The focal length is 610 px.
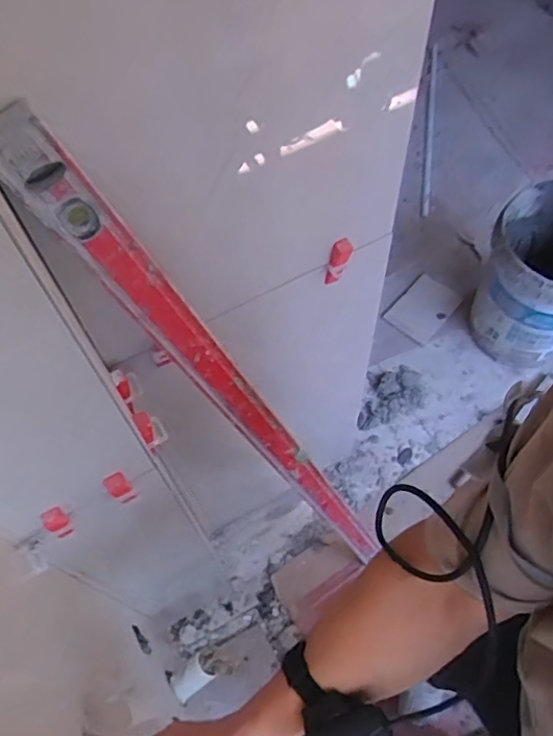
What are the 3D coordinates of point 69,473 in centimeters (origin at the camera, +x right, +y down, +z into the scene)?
(-19.9, 10.2, 58.7)

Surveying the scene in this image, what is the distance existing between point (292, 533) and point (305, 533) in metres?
0.028

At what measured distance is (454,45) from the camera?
2111mm

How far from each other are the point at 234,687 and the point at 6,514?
2.576 feet

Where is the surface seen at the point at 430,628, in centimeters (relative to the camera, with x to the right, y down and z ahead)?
(11.1, 18.7, 42.8)

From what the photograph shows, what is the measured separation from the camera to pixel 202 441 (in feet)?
3.981

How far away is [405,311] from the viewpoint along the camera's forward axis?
1.597 metres

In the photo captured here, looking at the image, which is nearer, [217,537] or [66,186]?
[66,186]

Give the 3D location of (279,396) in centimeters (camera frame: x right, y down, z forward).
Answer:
(0.6, 6.9, 145.2)

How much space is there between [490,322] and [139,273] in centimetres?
110.9

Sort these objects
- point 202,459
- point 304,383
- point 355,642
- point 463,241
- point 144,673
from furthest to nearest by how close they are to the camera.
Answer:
1. point 463,241
2. point 304,383
3. point 202,459
4. point 144,673
5. point 355,642

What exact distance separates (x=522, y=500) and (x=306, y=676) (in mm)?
240

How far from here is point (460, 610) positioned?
1.359 ft

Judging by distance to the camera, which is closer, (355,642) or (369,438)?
(355,642)

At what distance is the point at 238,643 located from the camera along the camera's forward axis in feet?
3.999

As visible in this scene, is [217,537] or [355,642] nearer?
[355,642]

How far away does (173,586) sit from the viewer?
1232 millimetres

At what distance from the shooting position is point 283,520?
4.456ft

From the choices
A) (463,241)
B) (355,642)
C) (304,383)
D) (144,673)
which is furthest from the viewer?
(463,241)

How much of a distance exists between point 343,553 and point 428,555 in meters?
0.942

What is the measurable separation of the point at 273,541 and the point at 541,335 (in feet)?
2.530

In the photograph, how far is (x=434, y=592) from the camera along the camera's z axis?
41.9cm

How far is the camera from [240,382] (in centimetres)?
71.4
